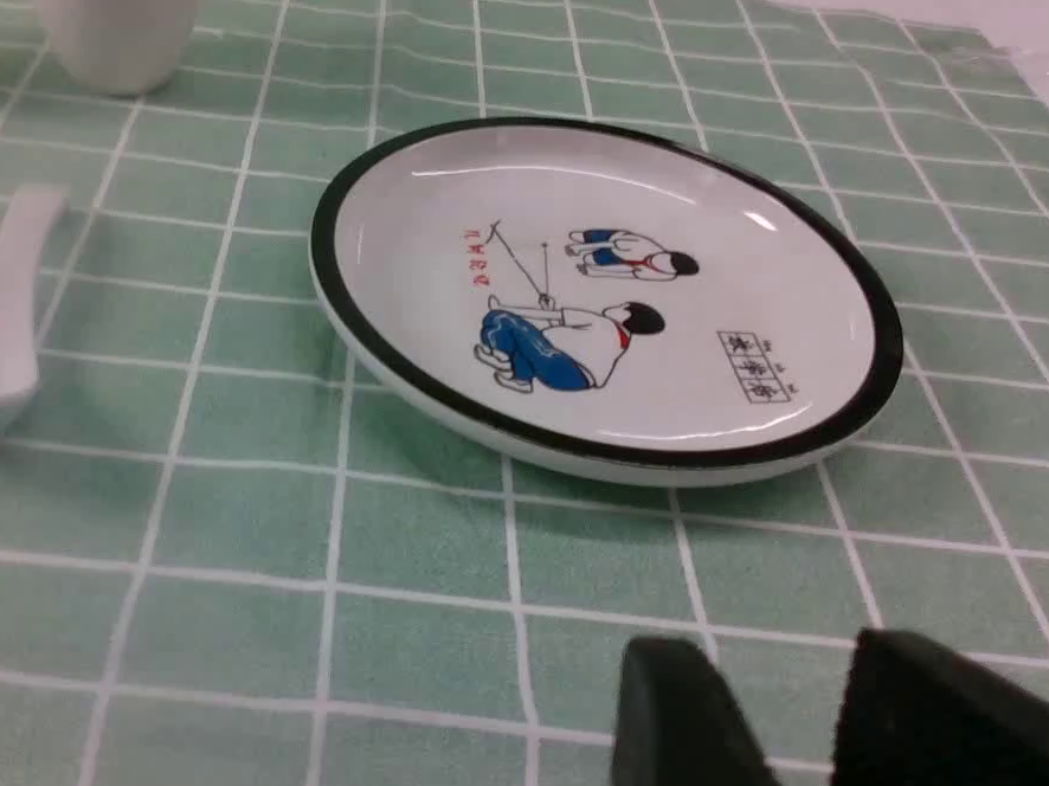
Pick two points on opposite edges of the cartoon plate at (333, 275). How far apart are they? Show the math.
Actual size ≈ 19.4 cm
Edge pixels: (314, 215), (892, 391)
Size in the image = √((892 − 314)² + (391 − 215)²) = 604 px
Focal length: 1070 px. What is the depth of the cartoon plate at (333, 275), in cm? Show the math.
Depth = focal length × actual size ÷ size in the image = 1070 × 19.4 ÷ 604 = 34.4 cm
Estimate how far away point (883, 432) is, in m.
0.356
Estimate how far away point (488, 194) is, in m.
0.418
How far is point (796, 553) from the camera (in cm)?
31.0
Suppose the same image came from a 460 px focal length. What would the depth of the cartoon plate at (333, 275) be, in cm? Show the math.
Depth = focal length × actual size ÷ size in the image = 460 × 19.4 ÷ 604 = 14.8 cm
